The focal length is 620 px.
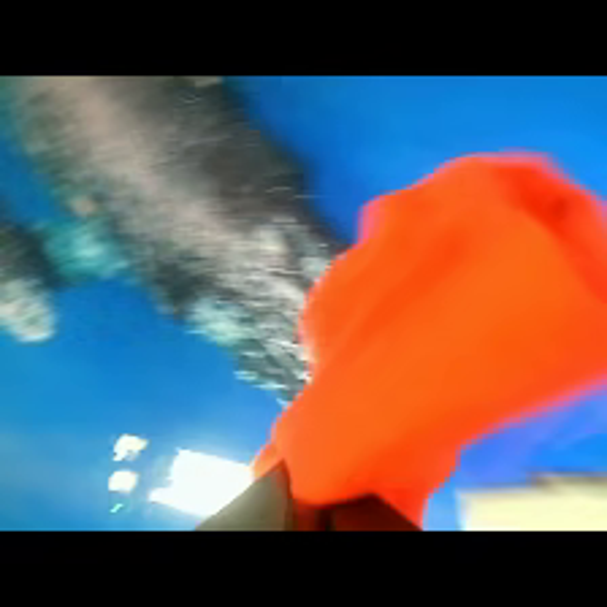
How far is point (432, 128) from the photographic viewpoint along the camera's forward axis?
0.423m

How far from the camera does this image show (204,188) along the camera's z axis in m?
0.478

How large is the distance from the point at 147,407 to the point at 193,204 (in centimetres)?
16.7

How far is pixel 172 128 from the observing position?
1.580 ft

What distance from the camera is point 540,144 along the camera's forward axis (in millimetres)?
397

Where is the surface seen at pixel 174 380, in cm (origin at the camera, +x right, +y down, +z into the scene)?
(-7.2, 3.5, 49.9)

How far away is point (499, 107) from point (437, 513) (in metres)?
0.268

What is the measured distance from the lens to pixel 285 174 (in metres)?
0.465

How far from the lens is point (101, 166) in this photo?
19.59 inches

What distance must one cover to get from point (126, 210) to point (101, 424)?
179mm

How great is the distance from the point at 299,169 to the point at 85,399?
0.262 m

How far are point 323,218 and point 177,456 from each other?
216 millimetres

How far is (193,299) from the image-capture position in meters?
0.493

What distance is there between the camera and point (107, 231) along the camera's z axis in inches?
20.34

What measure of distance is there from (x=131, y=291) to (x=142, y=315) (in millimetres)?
24

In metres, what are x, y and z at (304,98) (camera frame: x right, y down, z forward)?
(0.030, -0.179, 0.467)

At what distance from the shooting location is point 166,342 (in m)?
0.506

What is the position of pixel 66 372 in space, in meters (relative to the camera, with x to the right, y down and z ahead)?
(-0.173, 0.030, 0.543)
